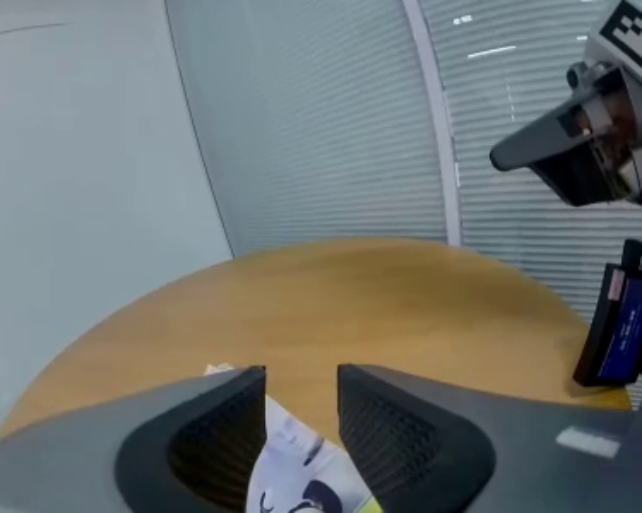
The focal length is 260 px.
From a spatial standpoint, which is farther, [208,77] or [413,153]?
[208,77]

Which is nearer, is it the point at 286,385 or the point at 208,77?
the point at 286,385

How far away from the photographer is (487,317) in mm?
338

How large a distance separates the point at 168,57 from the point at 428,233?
154.6cm

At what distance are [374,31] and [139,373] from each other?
0.959 m

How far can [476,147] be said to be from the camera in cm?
55.6

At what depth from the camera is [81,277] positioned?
102.3cm

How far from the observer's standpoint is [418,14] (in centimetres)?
46.6

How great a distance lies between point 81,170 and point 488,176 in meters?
1.703

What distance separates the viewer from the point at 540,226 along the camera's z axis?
0.538m

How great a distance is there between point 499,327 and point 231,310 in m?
0.480

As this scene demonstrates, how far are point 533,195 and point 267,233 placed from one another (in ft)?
3.213

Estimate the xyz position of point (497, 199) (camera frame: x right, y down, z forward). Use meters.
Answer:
(0.444, -0.139, 0.576)

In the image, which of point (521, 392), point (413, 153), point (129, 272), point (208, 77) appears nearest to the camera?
point (521, 392)

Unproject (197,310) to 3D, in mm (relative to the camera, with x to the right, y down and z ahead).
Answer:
(-281, 127, 551)

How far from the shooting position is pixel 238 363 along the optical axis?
363 mm

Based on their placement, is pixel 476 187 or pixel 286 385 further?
pixel 476 187

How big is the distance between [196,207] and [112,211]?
45.6 cm

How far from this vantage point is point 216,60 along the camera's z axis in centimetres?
90.0

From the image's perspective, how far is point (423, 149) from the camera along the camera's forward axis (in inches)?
25.14

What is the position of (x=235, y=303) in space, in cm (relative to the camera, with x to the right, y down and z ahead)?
(-18.8, 10.6, 54.8)

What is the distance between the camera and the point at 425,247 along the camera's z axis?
61.2cm

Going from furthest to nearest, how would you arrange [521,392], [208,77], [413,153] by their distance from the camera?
[208,77], [413,153], [521,392]
